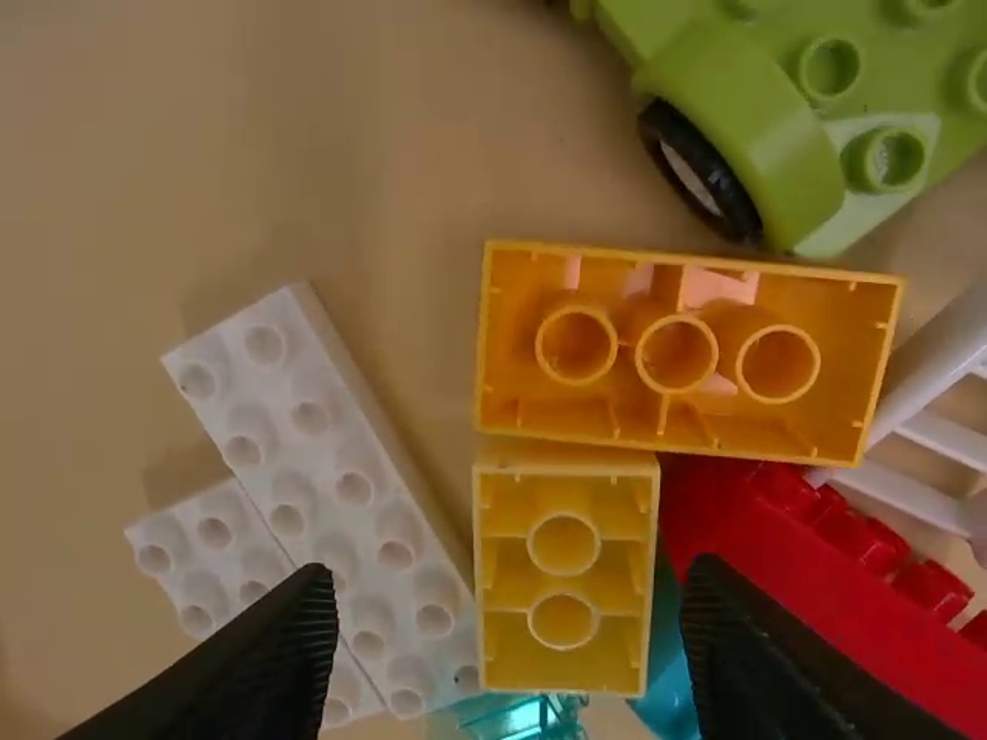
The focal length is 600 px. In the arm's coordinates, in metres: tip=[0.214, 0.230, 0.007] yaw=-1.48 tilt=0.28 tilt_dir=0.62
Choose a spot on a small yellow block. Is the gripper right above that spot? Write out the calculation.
Small yellow block: pixel (562, 574)
Where the gripper would land: (521, 547)
Error right in the picture ≈ 0.008 m
Error up in the picture ≈ -0.005 m
Picture right, in the arm's axes = (cos(yaw), sin(yaw)) = (cos(-1.48), sin(-1.48)) = (0.091, -0.996)
Picture up, in the arm's axes = (-sin(yaw), cos(yaw)) = (0.996, 0.091)
Move = error right × picture right + error up × picture up = 0.008 × (0.091, -0.996) + (-0.005) × (0.996, 0.091) = (-0.004, -0.008) m
Target = tip + move = (0.214, 0.230) + (-0.004, -0.008) = (0.210, 0.222) m
Length of the move = √((-0.004)² + (-0.008)²) = 0.009 m
Lined up (within 0.02 m)? 0.009 < 0.02, so yes
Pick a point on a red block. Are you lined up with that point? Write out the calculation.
Red block: pixel (787, 555)
Where the gripper would land: (521, 547)
Error right in the picture ≈ 0.046 m
Error up in the picture ≈ 0.002 m
Picture right, in the arm's axes = (cos(yaw), sin(yaw)) = (cos(-1.48), sin(-1.48)) = (0.091, -0.996)
Picture up, in the arm's axes = (-sin(yaw), cos(yaw)) = (0.996, 0.091)
Move = error right × picture right + error up × picture up = 0.046 × (0.091, -0.996) + 0.002 × (0.996, 0.091) = (0.006, -0.046) m
Target = tip + move = (0.214, 0.230) + (0.006, -0.046) = (0.220, 0.184) m
Length of the move = √(0.006² + (-0.046)²) = 0.046 m
Lined up (within 0.02 m)? 0.046 ≥ 0.02, so no
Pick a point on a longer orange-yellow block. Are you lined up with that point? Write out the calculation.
Longer orange-yellow block: pixel (679, 350)
Where the gripper would land: (521, 547)
Error right in the picture ≈ 0.026 m
Error up in the picture ≈ 0.037 m
Picture right, in the arm's axes = (cos(yaw), sin(yaw)) = (cos(-1.48), sin(-1.48)) = (0.091, -0.996)
Picture up, in the arm's axes = (-sin(yaw), cos(yaw)) = (0.996, 0.091)
Move = error right × picture right + error up × picture up = 0.026 × (0.091, -0.996) + 0.037 × (0.996, 0.091) = (0.039, -0.023) m
Target = tip + move = (0.214, 0.230) + (0.039, -0.023) = (0.253, 0.207) m
Length of the move = √(0.039² + (-0.023)²) = 0.045 m
Lined up (within 0.02 m)? 0.045 ≥ 0.02, so no
